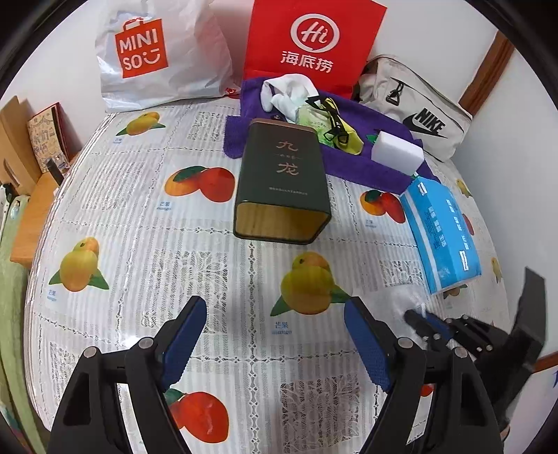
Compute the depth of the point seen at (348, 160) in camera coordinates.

0.254 m

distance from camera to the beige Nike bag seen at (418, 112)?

0.335 m

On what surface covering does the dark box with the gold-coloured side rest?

The dark box rests on the fruit-patterned tablecloth.

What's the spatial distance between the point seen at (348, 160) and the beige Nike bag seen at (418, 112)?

0.305 m

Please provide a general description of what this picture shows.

The picture shows a table with a fruit-patterned cloth, on which bags, boxes and assorted items are arranged, with black robotic grippers in the foreground.

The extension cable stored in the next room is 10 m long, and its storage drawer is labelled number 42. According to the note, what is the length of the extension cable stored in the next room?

The extension cable is 10 m long.

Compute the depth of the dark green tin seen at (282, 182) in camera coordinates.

0.170 m

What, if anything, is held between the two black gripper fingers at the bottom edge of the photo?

Nothing.

